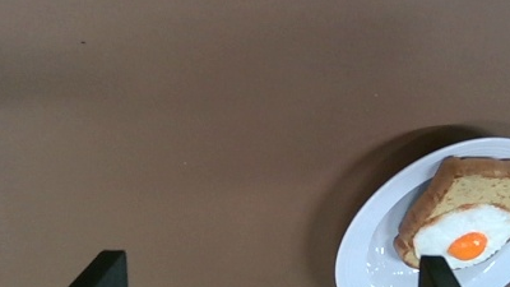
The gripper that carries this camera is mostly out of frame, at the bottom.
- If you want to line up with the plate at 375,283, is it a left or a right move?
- Should be right.
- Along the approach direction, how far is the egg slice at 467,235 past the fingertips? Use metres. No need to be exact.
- Still 0.25 metres.
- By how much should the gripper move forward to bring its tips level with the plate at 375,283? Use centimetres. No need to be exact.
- Roughly 27 centimetres.
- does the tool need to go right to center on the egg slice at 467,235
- yep
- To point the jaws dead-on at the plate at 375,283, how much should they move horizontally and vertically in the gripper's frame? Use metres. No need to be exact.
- To line the gripper up with the plate at 375,283 in its own frame, it should move 0.07 metres to the right and 0.13 metres down.
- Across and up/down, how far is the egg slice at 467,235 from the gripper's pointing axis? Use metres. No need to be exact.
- Go 0.15 metres to the right and 0.08 metres down.
